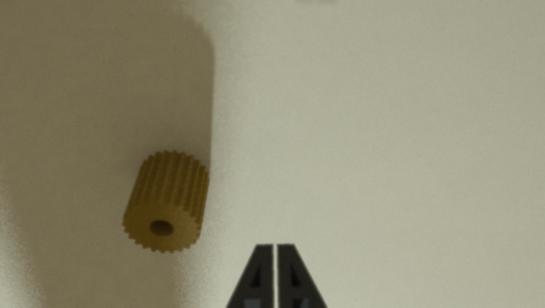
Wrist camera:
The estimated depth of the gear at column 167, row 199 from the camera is 137 millimeters.
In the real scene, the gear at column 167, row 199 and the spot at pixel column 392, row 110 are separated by 69 millimeters, point to point.
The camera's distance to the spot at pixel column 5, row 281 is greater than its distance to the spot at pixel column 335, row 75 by 62 millimeters.
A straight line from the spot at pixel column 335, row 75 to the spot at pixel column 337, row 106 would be 10 millimeters long.
